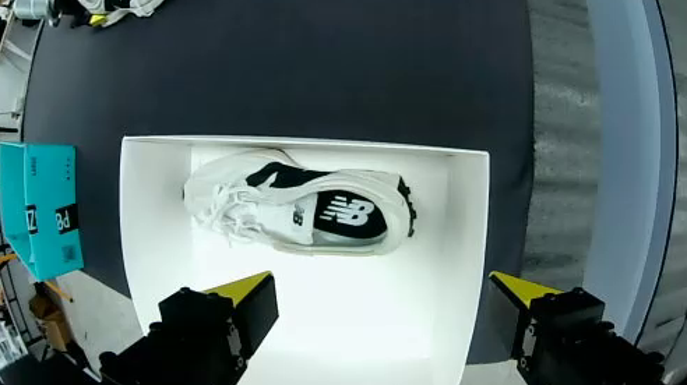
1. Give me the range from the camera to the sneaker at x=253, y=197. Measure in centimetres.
About 29.1 cm from the camera.
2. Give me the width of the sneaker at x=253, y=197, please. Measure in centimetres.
That'd be about 8.9 cm.
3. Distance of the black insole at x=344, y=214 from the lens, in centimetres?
The depth is 32.7 cm.
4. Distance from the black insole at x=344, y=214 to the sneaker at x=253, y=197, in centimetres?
approx 10.2 cm
